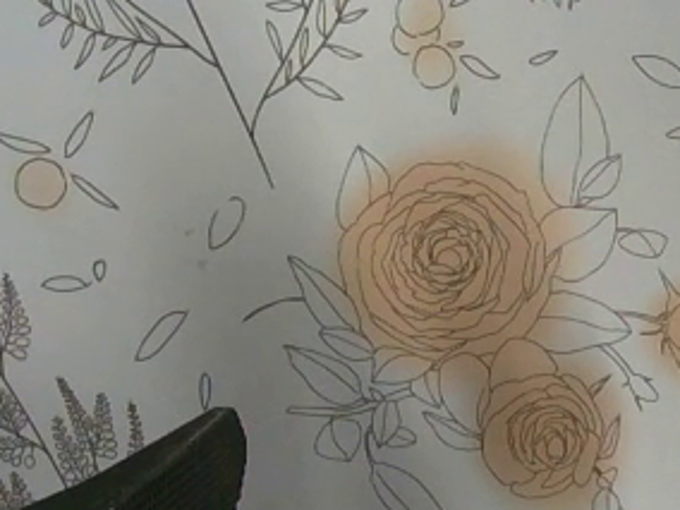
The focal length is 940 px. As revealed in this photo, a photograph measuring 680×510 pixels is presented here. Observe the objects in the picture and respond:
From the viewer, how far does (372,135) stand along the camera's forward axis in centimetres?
18.3

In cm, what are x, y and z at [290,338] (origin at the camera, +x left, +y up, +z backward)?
(0.9, -1.6, -18.6)

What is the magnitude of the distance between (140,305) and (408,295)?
0.051m

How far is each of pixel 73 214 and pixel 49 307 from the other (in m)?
0.018

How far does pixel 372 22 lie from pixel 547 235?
0.053 meters

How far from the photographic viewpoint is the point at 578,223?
0.608 feet

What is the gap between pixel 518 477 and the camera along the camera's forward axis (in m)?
0.189

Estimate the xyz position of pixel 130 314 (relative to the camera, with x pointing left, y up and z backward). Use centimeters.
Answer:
(3.9, -1.1, -18.5)

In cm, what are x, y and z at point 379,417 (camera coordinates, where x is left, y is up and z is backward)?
(-0.8, -3.2, -18.7)

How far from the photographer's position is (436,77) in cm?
18.2

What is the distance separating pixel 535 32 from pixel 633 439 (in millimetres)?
85

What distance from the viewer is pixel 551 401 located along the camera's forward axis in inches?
7.40

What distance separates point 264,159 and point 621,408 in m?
0.088

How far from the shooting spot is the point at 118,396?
0.186m

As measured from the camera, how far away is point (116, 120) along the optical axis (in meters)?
0.182

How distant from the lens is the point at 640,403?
0.618 ft

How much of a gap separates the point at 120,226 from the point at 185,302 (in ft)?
0.060

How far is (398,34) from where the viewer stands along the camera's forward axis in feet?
0.596
